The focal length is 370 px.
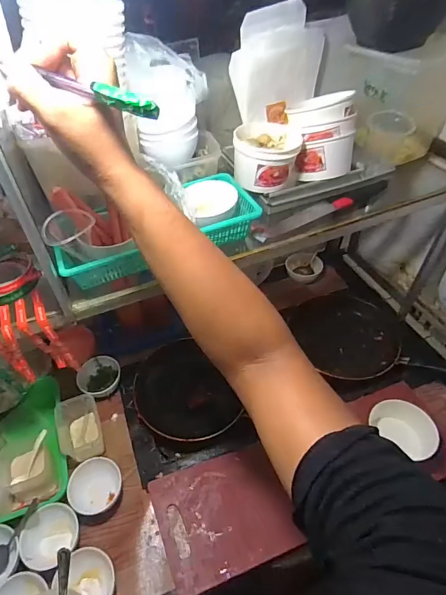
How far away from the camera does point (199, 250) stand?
36.7 cm

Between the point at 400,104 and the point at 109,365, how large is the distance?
72.7 cm

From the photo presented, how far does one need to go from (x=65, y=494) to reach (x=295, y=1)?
0.896m

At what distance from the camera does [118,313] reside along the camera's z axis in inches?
33.70

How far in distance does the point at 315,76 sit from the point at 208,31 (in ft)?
0.963

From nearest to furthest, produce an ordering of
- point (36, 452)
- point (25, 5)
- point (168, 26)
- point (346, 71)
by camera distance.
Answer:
point (25, 5) → point (36, 452) → point (346, 71) → point (168, 26)

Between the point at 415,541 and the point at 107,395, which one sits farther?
the point at 107,395

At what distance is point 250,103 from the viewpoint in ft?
2.253

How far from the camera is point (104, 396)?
0.766 meters

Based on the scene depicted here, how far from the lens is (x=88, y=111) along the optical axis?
0.304 m

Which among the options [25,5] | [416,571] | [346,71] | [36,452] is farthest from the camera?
[346,71]

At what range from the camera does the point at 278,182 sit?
61.4cm

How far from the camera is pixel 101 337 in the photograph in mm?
847

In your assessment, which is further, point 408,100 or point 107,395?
point 107,395

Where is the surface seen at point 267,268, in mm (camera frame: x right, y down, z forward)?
(99, -66, 880)

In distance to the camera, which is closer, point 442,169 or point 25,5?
point 25,5

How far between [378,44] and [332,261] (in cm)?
48.8

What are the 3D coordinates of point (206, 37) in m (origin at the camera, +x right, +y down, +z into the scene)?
(-0.040, -0.572, 0.838)

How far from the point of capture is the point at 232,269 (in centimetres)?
38.2

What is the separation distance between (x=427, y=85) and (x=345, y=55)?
0.600ft

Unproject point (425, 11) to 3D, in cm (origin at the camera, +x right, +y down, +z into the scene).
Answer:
(27.7, -39.6, 55.9)

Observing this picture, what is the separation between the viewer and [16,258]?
1.774 ft

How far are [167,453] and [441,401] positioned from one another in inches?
21.67
